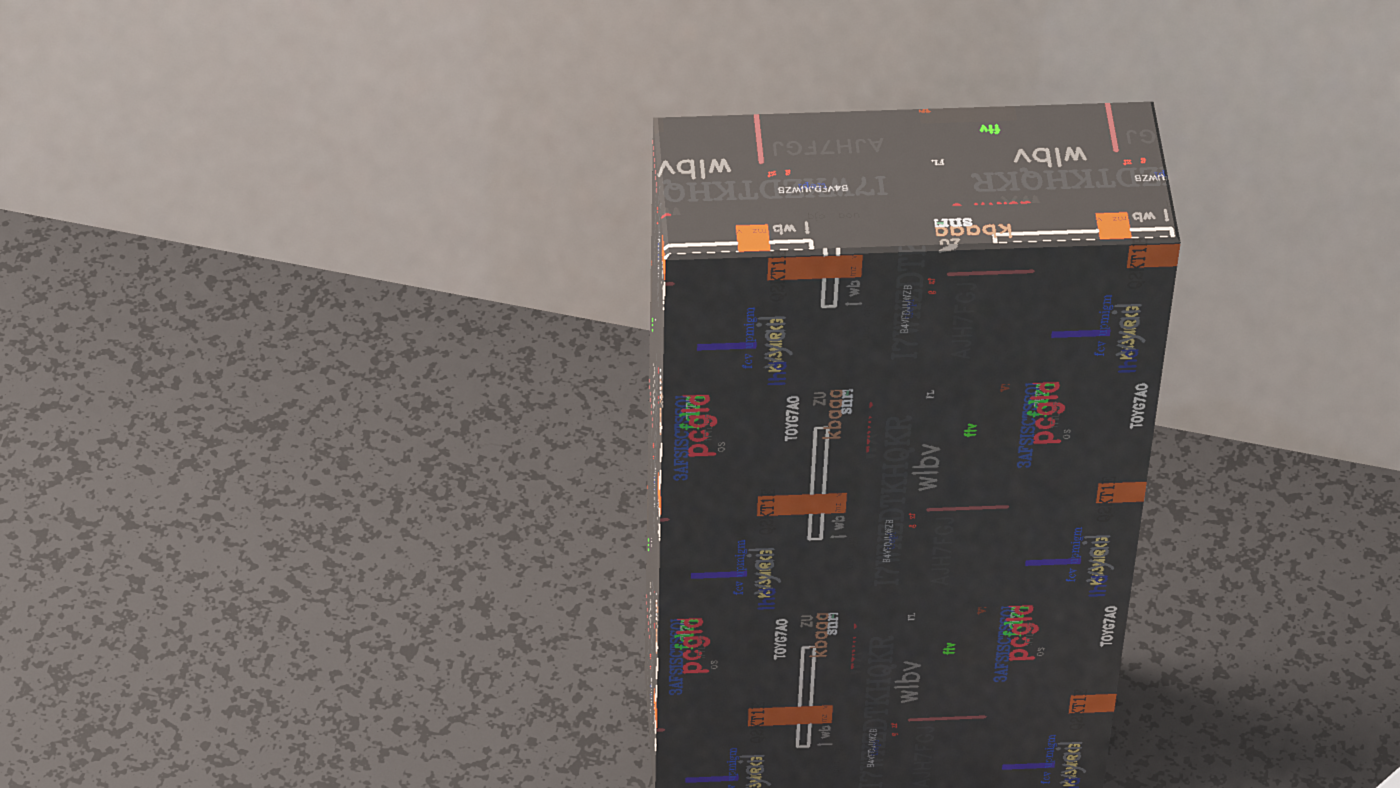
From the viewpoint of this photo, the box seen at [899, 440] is 33 inches away.
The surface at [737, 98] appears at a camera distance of 37 inches.
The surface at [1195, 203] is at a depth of 37 inches.
